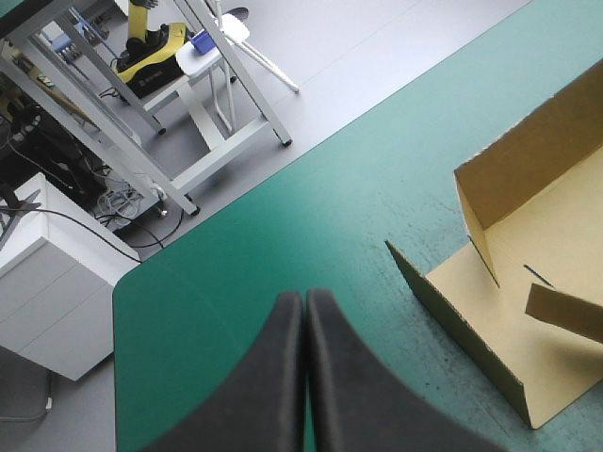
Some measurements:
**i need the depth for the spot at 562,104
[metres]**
0.47 m

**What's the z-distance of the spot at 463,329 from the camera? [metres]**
0.38 m

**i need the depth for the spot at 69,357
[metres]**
1.55 m

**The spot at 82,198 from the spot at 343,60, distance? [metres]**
1.33 m

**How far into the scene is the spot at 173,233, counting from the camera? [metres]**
1.95 m

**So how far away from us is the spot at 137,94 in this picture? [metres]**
2.76 m

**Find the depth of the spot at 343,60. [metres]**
2.23 m

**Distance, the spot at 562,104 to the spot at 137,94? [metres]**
2.65 m

